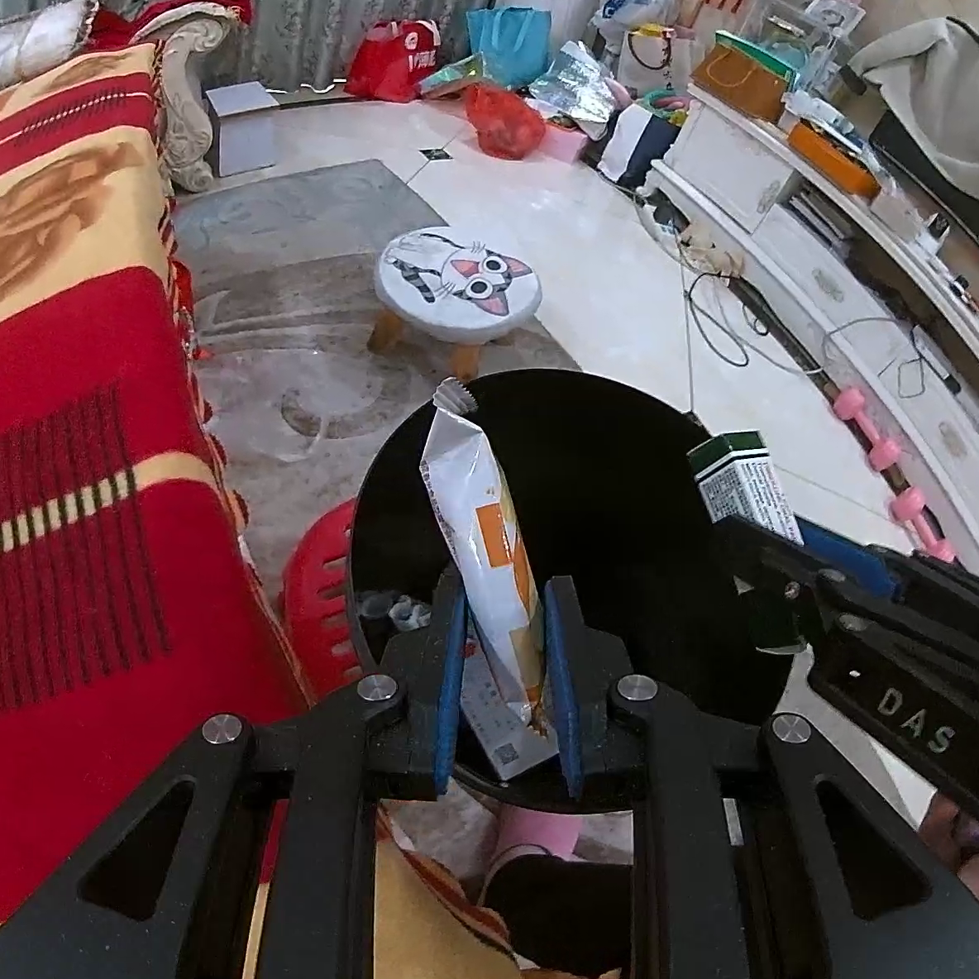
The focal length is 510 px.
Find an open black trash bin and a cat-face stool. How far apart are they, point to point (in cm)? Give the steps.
Open black trash bin: at (625, 460), depth ≈ 27.3 cm
Cat-face stool: at (456, 279), depth ≈ 74.3 cm
Offset across the image ≈ 32.0 cm
Depth offset = 74.3 - 27.3 = 47.0 cm
Distance = √(offset across the image² + depth offset²) = √(32.0² + 47.0²) = 56.9 cm
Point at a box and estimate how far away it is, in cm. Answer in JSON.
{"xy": [744, 479], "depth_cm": 15.5}
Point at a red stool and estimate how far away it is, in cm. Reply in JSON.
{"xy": [318, 583], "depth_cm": 40.7}
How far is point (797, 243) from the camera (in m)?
1.135
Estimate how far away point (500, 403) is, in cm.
24.0
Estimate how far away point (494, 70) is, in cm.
146.8
